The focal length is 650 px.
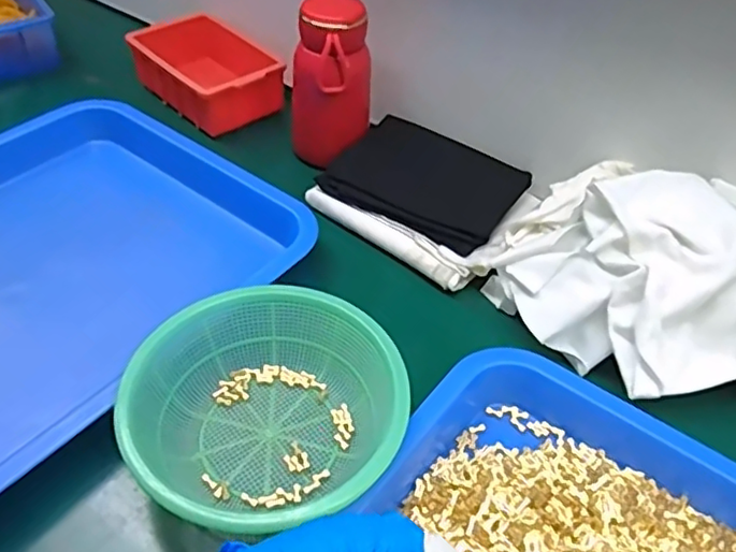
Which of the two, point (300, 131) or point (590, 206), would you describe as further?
point (300, 131)

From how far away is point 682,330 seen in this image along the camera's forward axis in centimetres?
43.7

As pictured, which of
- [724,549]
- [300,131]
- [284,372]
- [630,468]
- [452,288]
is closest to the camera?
[724,549]

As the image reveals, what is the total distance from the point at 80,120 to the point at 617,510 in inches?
21.48

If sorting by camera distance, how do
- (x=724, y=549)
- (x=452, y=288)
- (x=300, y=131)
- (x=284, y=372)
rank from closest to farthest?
(x=724, y=549)
(x=284, y=372)
(x=452, y=288)
(x=300, y=131)

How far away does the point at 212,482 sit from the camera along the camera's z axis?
1.257 ft

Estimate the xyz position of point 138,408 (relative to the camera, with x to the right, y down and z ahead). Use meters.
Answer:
(-0.132, 0.076, 0.375)

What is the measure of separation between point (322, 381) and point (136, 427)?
12.7 cm

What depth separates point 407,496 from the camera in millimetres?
377

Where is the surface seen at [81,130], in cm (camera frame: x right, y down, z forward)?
(-26.8, -13.6, 60.9)

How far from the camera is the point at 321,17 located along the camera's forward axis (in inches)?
21.50

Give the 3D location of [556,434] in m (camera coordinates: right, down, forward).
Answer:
(0.121, 0.102, 0.419)

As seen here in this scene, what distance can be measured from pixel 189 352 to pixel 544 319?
0.243 m

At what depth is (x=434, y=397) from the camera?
398 mm

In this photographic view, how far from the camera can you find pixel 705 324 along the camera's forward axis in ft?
1.417

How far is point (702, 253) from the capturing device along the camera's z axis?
1.409 ft

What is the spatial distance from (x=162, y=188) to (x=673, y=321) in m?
0.409

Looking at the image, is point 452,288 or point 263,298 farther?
point 452,288

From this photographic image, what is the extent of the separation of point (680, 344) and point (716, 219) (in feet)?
0.283

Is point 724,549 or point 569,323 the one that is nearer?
point 724,549

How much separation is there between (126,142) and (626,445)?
1.695 feet

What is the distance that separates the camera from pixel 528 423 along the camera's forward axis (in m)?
0.424

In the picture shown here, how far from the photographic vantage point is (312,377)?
44.2 centimetres
